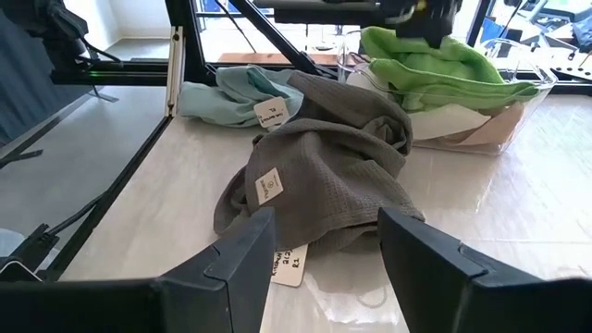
the point at (286, 164) camera depth: 287 millimetres
the grey towel at (318, 176) depth estimate: 265 millimetres
